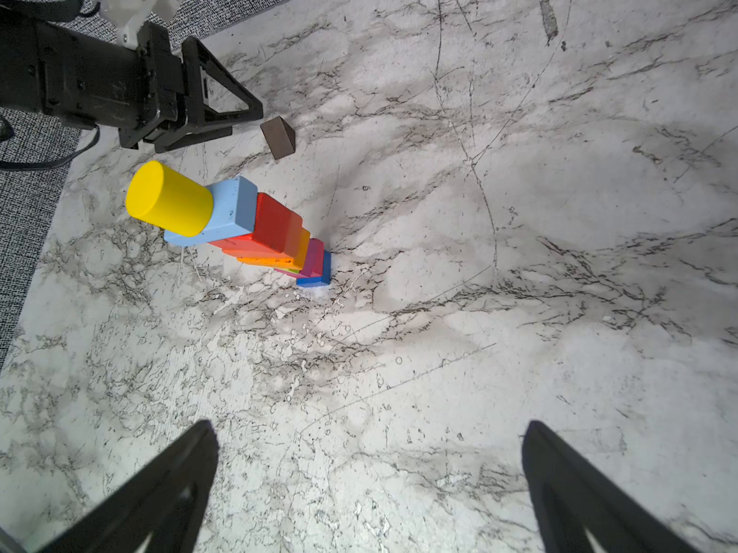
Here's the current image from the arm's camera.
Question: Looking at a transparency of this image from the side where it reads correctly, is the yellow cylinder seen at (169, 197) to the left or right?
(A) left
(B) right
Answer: A

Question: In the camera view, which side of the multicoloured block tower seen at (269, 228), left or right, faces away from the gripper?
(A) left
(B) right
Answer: A

